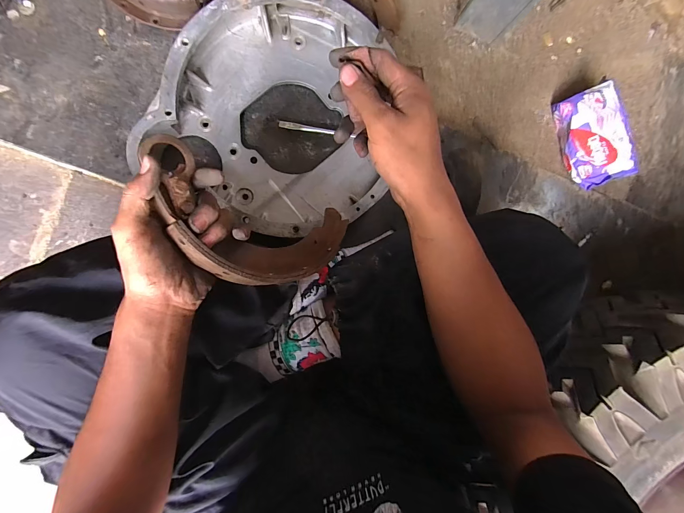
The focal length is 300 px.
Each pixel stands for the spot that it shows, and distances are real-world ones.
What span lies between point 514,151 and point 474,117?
97 mm

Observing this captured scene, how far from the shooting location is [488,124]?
0.551m

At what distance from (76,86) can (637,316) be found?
35.83 inches

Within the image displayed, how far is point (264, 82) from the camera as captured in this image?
48.8cm

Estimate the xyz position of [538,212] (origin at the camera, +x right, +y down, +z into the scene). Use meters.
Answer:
(0.365, -0.081, 0.561)

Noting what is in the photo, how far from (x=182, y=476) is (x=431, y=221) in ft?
1.201

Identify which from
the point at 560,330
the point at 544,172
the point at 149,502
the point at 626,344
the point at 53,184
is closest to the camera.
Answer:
the point at 149,502

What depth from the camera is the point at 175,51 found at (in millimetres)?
409

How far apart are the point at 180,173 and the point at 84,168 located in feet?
1.085

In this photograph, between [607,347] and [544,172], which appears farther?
[544,172]

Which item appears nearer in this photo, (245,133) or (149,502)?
(149,502)

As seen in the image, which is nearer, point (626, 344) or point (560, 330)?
point (560, 330)

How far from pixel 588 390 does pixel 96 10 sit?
2.903ft

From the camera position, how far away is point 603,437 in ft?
1.213

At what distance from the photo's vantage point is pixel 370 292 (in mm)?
390

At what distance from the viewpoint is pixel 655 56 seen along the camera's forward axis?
56.3cm

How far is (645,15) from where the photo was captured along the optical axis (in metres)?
0.561

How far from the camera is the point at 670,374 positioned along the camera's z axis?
371 mm

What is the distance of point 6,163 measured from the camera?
1.535 ft

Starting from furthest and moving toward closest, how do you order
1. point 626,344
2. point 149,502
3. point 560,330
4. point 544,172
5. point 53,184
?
point 544,172 > point 53,184 > point 626,344 > point 560,330 > point 149,502

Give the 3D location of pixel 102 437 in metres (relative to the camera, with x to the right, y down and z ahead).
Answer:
(-0.207, 0.156, 0.262)

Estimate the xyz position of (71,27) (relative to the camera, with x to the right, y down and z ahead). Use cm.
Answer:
(-41.0, -34.6, 46.0)

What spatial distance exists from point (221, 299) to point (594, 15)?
78.9 centimetres
